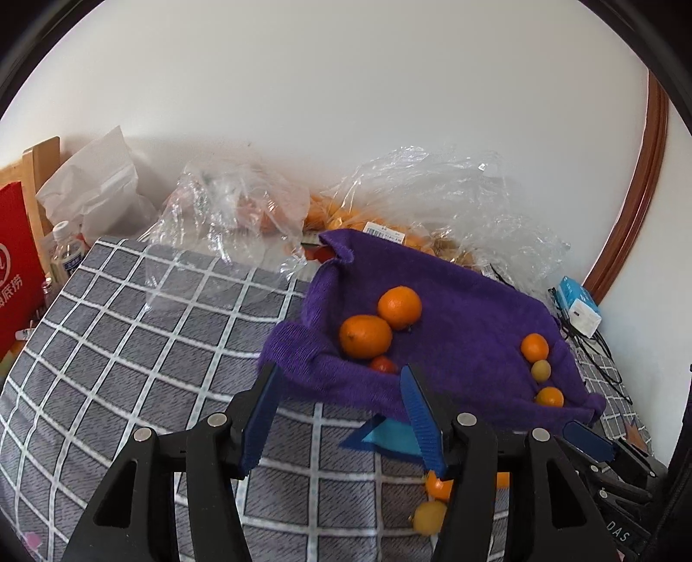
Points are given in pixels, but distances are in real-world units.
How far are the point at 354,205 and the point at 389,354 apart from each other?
9.16 inches

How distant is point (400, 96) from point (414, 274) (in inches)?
11.37

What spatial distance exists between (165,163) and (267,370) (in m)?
0.51

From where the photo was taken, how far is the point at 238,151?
1.240ft

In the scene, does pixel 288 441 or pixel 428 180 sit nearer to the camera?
pixel 288 441

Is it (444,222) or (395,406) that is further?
(444,222)

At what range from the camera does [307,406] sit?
17.6 centimetres

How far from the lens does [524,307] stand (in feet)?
1.09

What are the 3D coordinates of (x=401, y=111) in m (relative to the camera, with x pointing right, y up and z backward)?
(0.095, 0.300, -0.338)

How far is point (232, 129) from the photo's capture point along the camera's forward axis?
1.165 feet

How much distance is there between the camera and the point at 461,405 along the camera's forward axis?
0.17m

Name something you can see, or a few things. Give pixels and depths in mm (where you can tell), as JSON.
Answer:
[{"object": "big orange", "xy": [366, 337], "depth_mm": 195}, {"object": "little red fruit", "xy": [382, 365]}, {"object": "purple towel", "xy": [453, 302], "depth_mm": 319}]

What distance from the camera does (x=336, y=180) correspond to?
1.338ft

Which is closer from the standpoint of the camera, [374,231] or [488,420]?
[488,420]

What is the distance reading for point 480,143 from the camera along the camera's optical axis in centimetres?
35.5

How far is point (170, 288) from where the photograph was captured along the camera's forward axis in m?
0.21

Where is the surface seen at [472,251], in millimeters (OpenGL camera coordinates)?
(200, 74, -368)

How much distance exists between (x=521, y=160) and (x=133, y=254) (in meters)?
0.61
